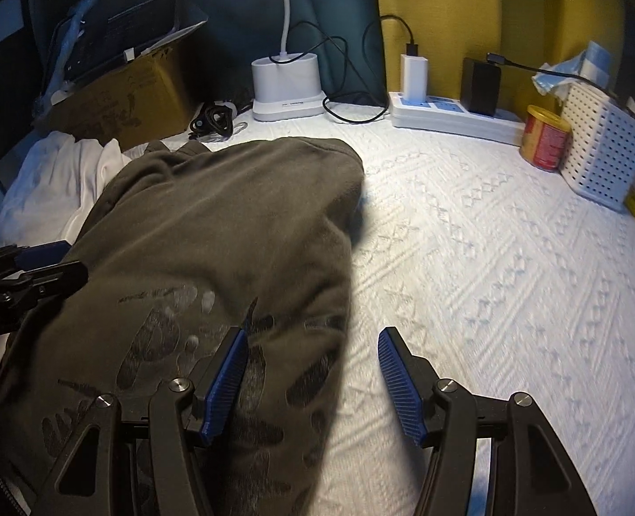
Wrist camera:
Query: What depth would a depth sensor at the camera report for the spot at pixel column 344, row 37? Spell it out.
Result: Two hundred sixty-nine millimetres.
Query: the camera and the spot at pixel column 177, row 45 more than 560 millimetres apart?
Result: No.
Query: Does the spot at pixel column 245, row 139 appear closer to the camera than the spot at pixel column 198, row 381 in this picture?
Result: No.
